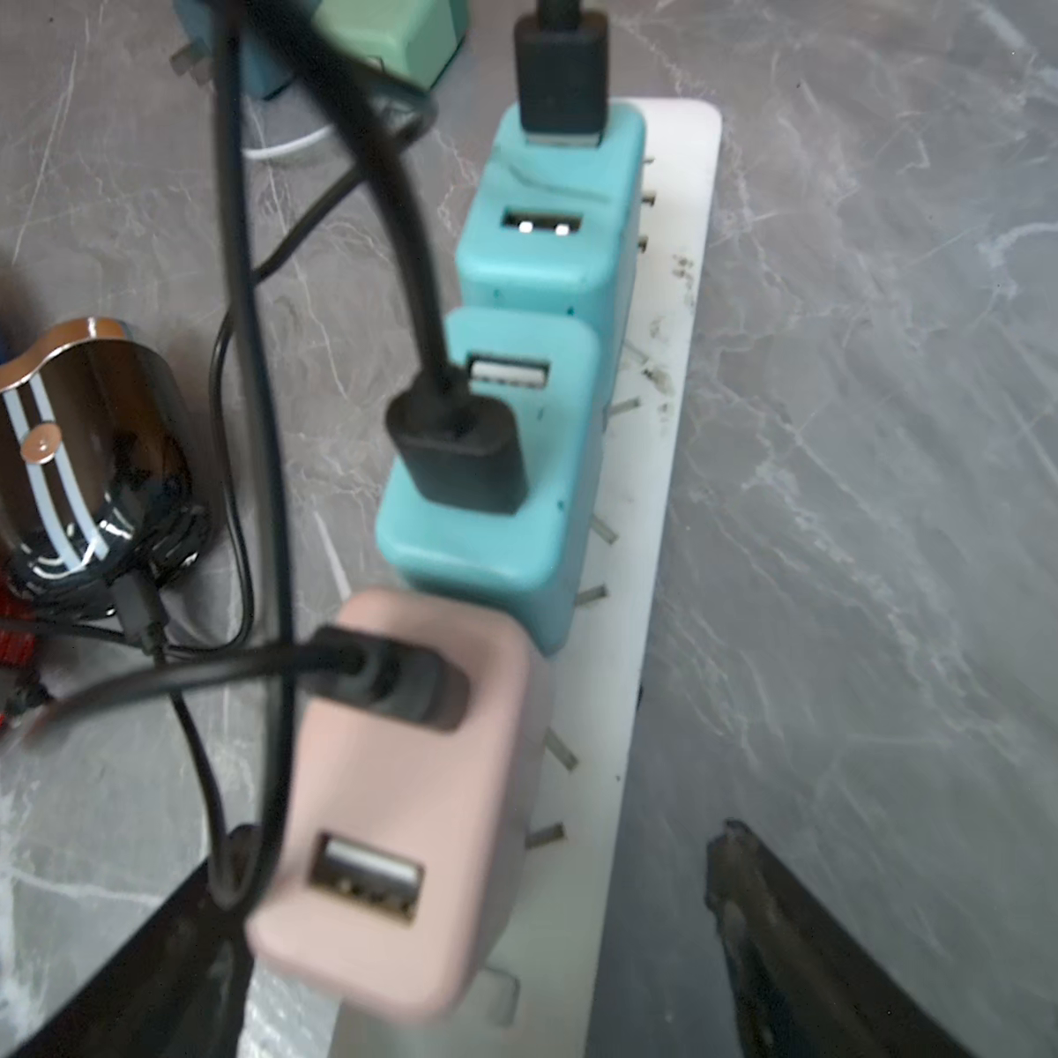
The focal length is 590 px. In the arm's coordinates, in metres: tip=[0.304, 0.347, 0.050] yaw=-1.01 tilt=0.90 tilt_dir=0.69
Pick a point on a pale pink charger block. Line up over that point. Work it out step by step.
Pale pink charger block: pixel (404, 795)
Spot straight below the gripper: (492, 855)
Error right in the picture ≈ -0.004 m
Error up in the picture ≈ 0.007 m
Picture right, in the arm's axes = (cos(yaw), sin(yaw)) = (cos(-1.01), sin(-1.01)) = (0.532, -0.847)
Picture up, in the arm's axes = (-sin(yaw), cos(yaw)) = (0.847, 0.532)
Move = error right × picture right + error up × picture up = -0.004 × (0.532, -0.847) + 0.007 × (0.847, 0.532) = (0.004, 0.007) m
Target = tip + move = (0.304, 0.347) + (0.004, 0.007) = (0.308, 0.354) m
Length of the move = √(0.004² + 0.007²) = 0.008 m
Lined up already (within 0.02 m)? 0.008 < 0.02, so yes
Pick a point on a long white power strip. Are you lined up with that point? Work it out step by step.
Long white power strip: pixel (659, 385)
Spot straight below the gripper: (492, 855)
Error right in the picture ≈ 0.035 m
Error up in the picture ≈ 0.086 m
Picture right, in the arm's axes = (cos(yaw), sin(yaw)) = (cos(-1.01), sin(-1.01)) = (0.532, -0.847)
Picture up, in the arm's axes = (-sin(yaw), cos(yaw)) = (0.847, 0.532)
Move = error right × picture right + error up × picture up = 0.035 × (0.532, -0.847) + 0.086 × (0.847, 0.532) = (0.091, 0.016) m
Target = tip + move = (0.304, 0.347) + (0.091, 0.016) = (0.395, 0.363) m
Length of the move = √(0.091² + 0.016²) = 0.092 m
Lined up (within 0.02 m)? 0.092 ≥ 0.02, so no
